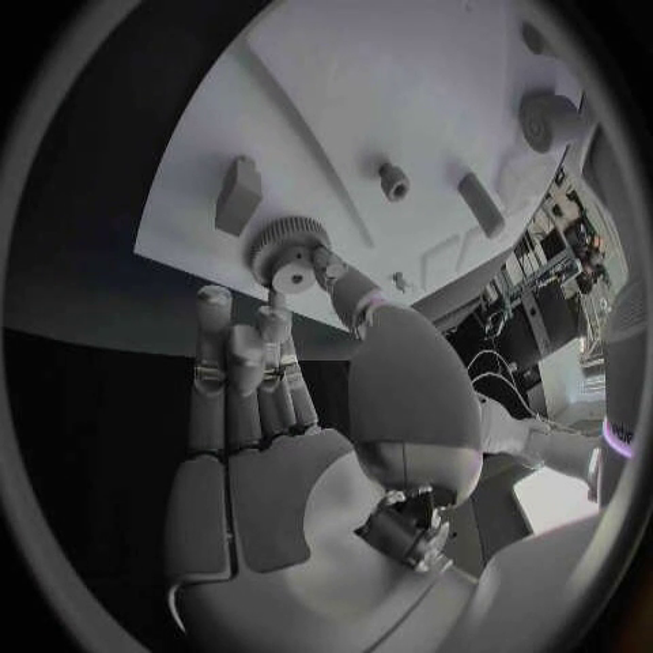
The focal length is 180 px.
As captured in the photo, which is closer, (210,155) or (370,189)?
(210,155)

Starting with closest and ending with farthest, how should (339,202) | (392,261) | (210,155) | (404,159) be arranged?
(210,155)
(404,159)
(339,202)
(392,261)

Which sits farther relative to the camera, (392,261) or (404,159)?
(392,261)

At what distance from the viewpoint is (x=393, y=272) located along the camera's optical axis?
20.9 centimetres

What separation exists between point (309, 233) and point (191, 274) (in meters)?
0.090

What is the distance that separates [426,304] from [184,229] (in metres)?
0.459

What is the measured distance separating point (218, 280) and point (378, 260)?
149mm

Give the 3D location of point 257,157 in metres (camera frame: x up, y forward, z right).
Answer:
(0.063, 0.069, -0.029)

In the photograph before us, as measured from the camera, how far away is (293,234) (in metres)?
0.104

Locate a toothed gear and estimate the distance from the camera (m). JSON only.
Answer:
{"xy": [285, 244], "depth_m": 0.109}

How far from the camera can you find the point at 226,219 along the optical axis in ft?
0.214

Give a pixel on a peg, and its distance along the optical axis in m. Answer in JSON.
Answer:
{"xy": [393, 178], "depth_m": 0.072}

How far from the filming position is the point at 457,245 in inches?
7.02

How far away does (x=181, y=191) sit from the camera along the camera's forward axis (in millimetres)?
65

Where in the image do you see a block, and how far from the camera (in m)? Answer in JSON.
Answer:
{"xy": [240, 191], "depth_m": 0.058}

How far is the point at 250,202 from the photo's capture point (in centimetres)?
6.4

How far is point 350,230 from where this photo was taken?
13.0 centimetres

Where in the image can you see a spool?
[550,123]

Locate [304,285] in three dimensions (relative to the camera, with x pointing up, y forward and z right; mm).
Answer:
(24, 134, -12)

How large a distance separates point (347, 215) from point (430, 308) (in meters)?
0.446

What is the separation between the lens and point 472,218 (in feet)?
0.466
